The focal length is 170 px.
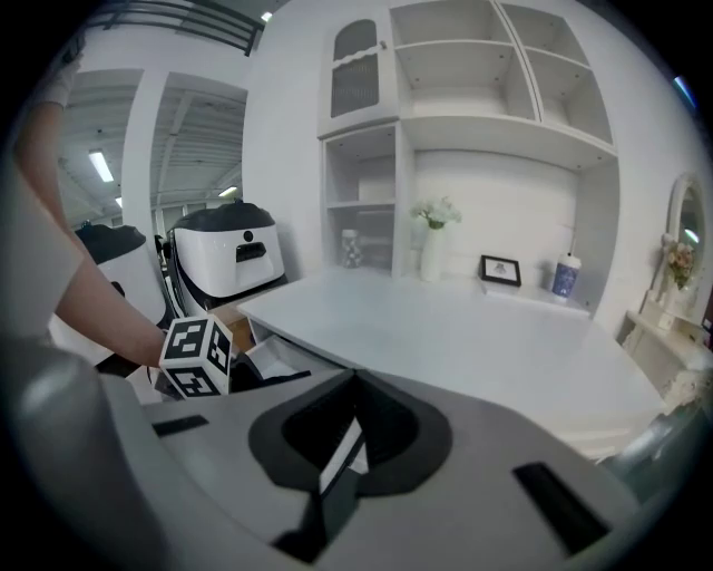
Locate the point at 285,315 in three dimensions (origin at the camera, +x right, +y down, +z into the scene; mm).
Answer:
(-159, 62, 336)

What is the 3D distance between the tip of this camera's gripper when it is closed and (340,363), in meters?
0.140

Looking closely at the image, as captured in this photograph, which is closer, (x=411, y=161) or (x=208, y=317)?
(x=208, y=317)

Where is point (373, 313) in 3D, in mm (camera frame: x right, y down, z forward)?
(28, 58, 346)

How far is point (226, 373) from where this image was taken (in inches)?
6.58

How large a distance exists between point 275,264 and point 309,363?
667 millimetres

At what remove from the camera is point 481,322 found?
0.989ft

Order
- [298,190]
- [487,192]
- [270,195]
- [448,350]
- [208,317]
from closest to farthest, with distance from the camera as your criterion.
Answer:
[208,317]
[448,350]
[487,192]
[298,190]
[270,195]

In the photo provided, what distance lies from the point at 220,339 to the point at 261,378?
0.490ft

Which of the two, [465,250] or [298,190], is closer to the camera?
[465,250]

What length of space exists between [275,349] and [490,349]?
0.530m

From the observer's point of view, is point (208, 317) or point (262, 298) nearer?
point (208, 317)

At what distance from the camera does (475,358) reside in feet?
0.700

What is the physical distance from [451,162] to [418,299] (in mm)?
567

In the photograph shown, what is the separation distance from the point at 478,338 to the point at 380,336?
178mm

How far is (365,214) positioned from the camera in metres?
0.749

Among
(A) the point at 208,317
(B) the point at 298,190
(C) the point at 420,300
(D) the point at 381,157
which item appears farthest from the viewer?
(B) the point at 298,190

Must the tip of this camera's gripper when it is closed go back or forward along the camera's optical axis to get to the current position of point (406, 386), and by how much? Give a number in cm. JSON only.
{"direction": "back", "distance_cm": 2.5}

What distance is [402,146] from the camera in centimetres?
40.3

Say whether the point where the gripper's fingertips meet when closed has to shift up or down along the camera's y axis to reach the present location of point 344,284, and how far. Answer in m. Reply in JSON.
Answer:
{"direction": "up", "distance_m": 0.056}

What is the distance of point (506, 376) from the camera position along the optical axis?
174mm

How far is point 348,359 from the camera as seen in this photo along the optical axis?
0.225 meters

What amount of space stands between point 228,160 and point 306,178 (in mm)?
3554

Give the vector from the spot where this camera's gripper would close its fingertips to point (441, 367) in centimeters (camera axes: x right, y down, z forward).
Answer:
(11.9, 5.9, 9.9)

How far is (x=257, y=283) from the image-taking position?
767 millimetres

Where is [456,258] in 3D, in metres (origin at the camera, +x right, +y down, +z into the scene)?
(0.393, -0.115, 0.631)

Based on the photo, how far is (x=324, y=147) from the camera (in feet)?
1.602
